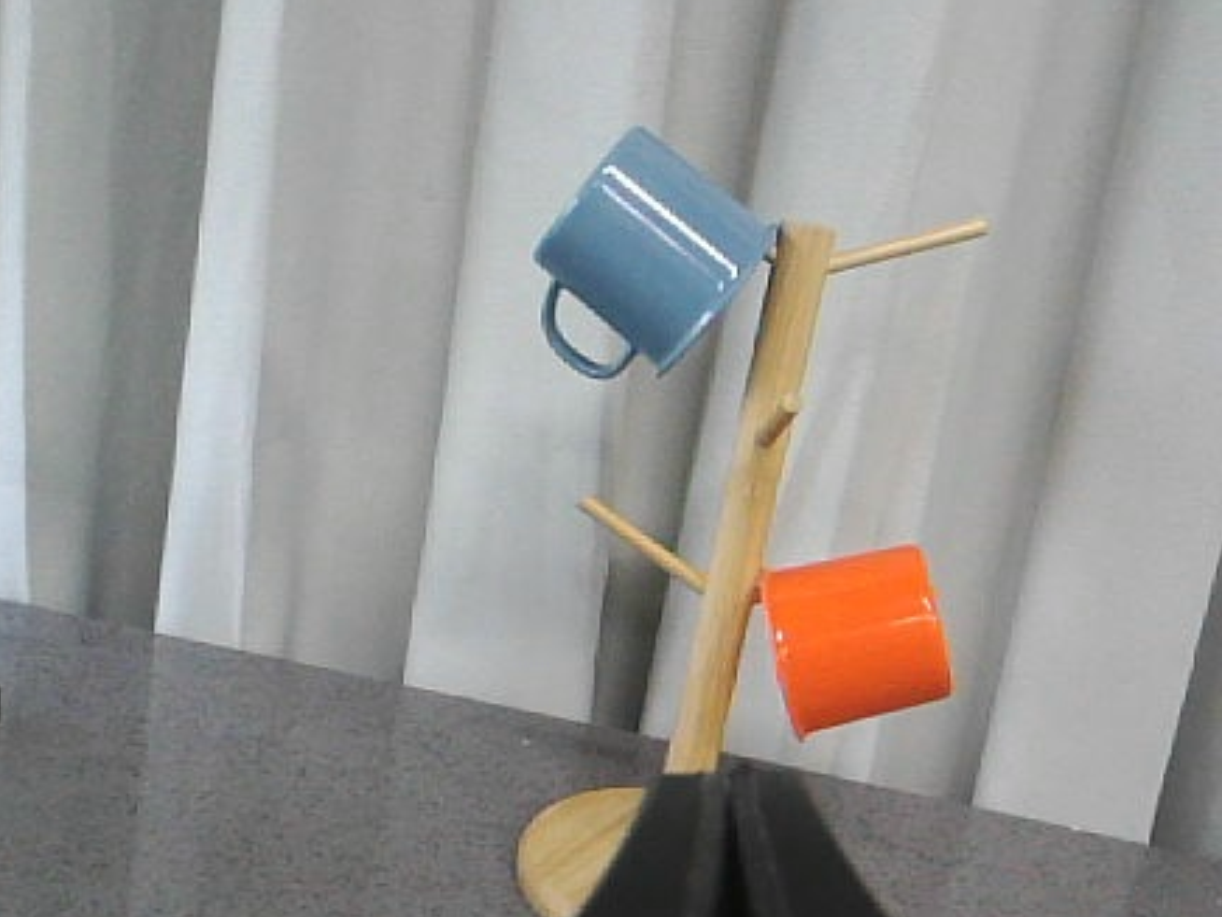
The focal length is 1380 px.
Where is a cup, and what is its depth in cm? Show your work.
Location: (654, 248)
Endpoints: (565, 213), (709, 323)
Size in the image = √((709 - 565)² + (323 - 213)²) = 181 px
Real size ≈ 6.6 cm
Distance from the camera = focal length · real size / size in the image = 1380 · 6.6 / 181 = 50.3 cm
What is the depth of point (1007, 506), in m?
0.720
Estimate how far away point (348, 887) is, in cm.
55.5
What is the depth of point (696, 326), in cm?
49.8
